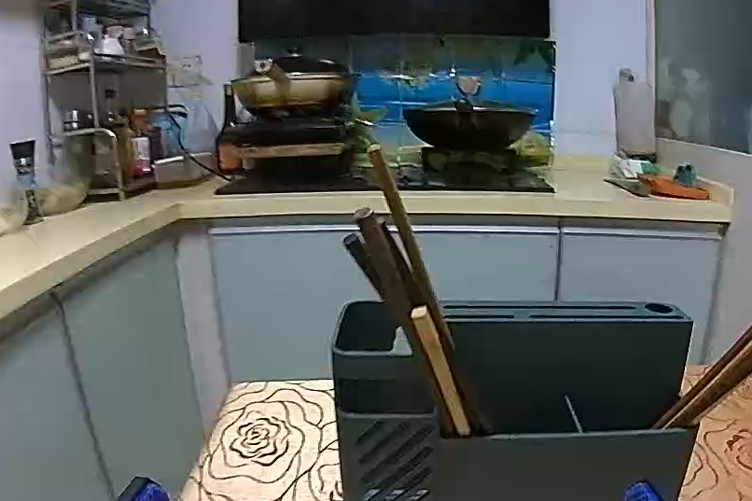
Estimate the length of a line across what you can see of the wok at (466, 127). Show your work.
True size ≈ 28.7 cm
Opposite edges: (408, 127), (529, 129)
Apparent size = √((529 - 408)² + (129 - 127)²) = 121 px
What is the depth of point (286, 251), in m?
1.18
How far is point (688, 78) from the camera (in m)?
1.25
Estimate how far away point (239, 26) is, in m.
1.40
